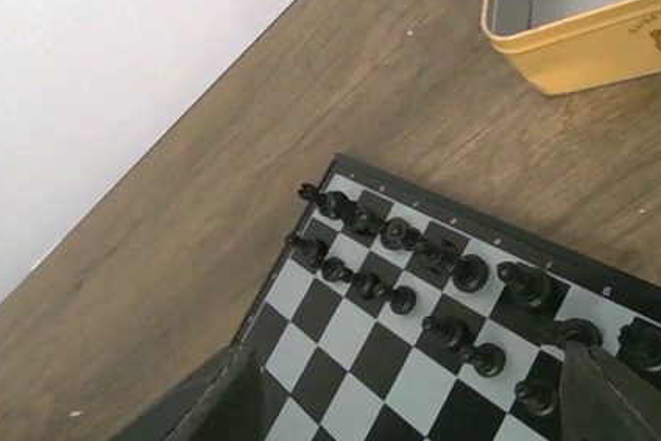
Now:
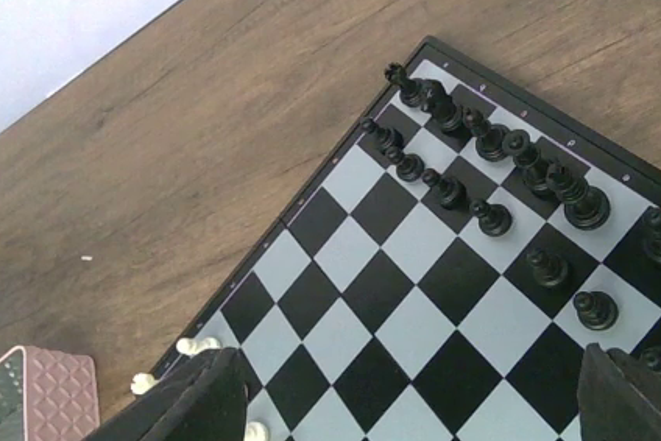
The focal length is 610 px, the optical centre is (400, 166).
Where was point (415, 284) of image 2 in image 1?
[347, 371]
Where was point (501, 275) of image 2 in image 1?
[413, 346]
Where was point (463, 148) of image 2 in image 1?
[372, 244]
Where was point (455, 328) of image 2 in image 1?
[383, 402]
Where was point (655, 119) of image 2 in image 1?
[520, 187]
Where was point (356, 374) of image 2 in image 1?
out of view
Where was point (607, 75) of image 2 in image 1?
[479, 158]
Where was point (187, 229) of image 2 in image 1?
[161, 366]
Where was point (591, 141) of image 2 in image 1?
[468, 216]
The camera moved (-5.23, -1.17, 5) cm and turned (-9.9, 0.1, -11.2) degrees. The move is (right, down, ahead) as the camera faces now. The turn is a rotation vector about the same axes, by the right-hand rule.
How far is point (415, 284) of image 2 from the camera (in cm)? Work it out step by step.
In image 1: (347, 371)
Lens distortion: small
Without the rotation = (347, 371) rotated by (9.9, -0.1, 11.2) degrees = (321, 246)
Disparity in x = 321 - 415 = -94 px
Pixels from centre = 321 - 400 = -79 px
Depth = (focal length * move right - pixels from centre * move ahead) / disparity = (610 * (-5.23) - (-79) * 5) / (-94) = (-3190.3 - (-395)) / (-94) = -2795.3 / (-94) = 29.7 cm
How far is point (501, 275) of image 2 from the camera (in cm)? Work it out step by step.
In image 1: (413, 346)
Lens distortion: small
Without the rotation = (413, 346) rotated by (9.9, -0.1, 11.2) degrees = (388, 236)
Disparity in x = 388 - 501 = -113 px
Pixels from centre = 388 - 400 = -12 px
Depth = (focal length * move right - pixels from centre * move ahead) / disparity = (610 * (-5.23) - (-12) * 5) / (-113) = (-3190.3 - (-60)) / (-113) = -3130.3 / (-113) = 27.7 cm
